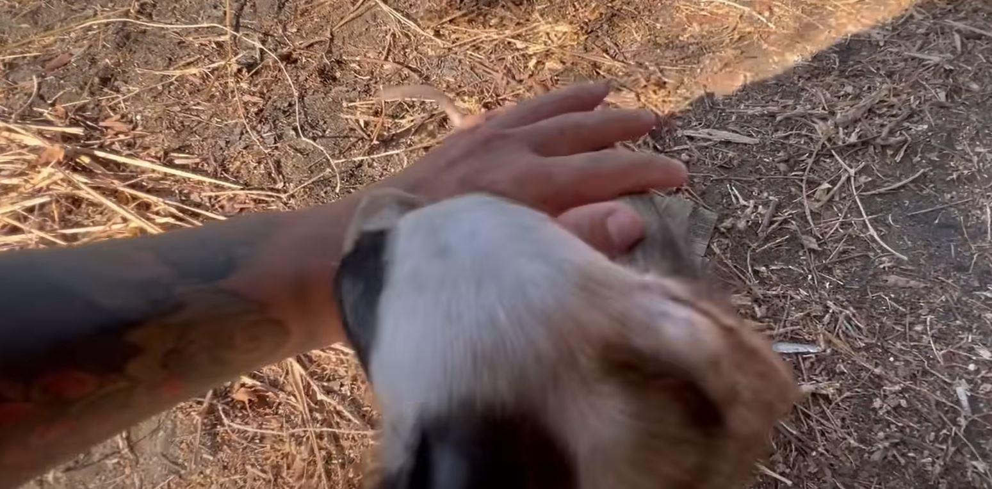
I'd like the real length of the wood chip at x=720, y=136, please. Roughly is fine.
approximately 0.05m

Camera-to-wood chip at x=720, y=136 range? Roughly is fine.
approximately 0.82m

